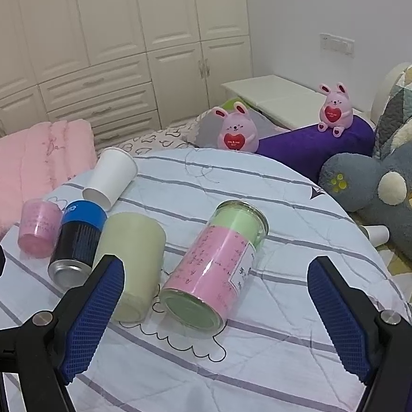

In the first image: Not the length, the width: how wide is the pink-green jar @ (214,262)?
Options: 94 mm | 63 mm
63 mm
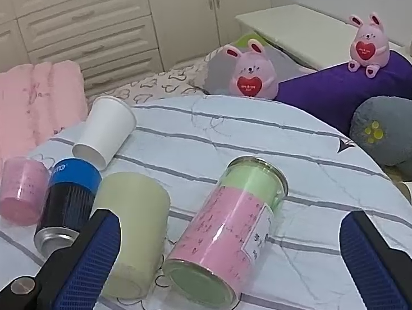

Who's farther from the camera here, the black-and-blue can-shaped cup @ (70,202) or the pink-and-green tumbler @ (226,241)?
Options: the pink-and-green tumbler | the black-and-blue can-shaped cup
the black-and-blue can-shaped cup
